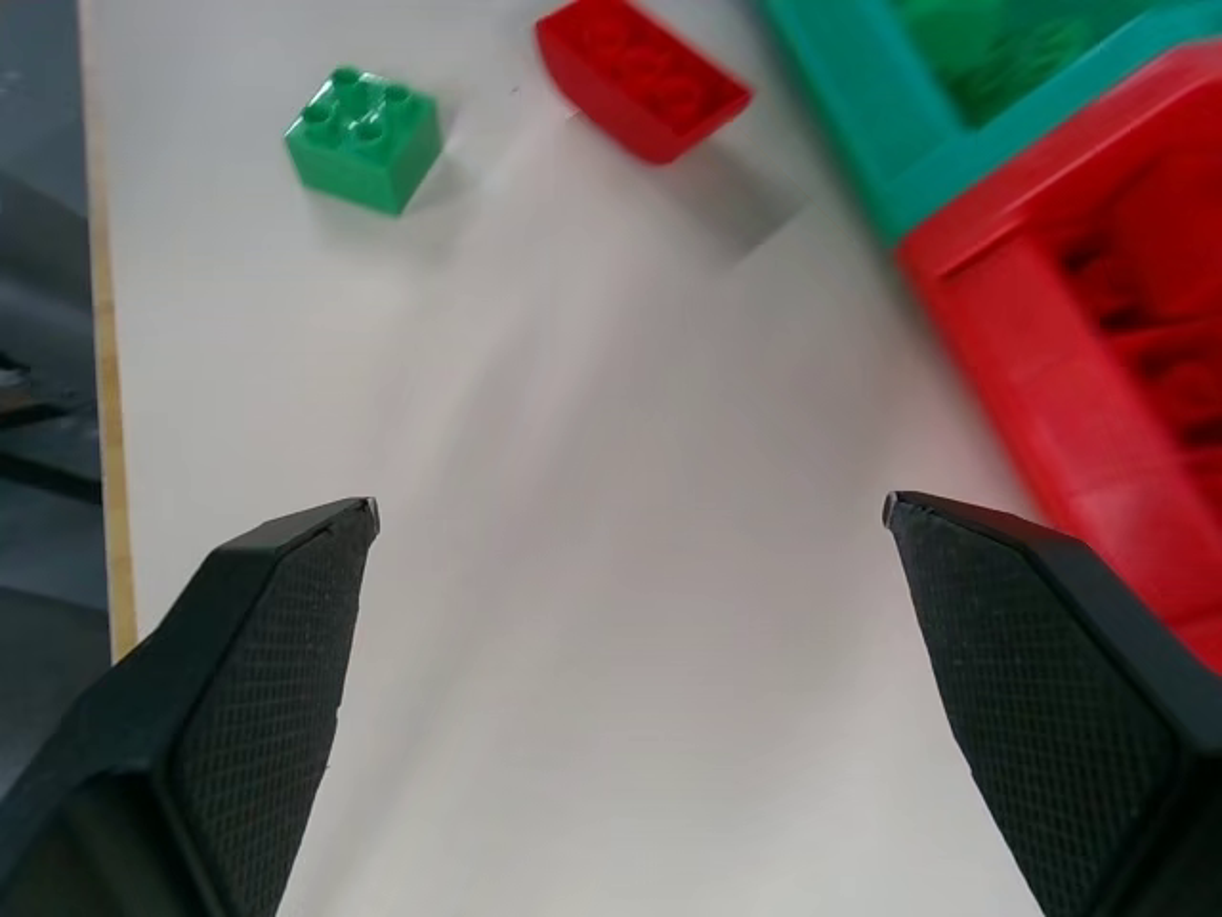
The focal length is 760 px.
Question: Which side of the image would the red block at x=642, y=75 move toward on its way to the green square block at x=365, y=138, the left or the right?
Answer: left

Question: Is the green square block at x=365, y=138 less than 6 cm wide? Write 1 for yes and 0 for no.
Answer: 1

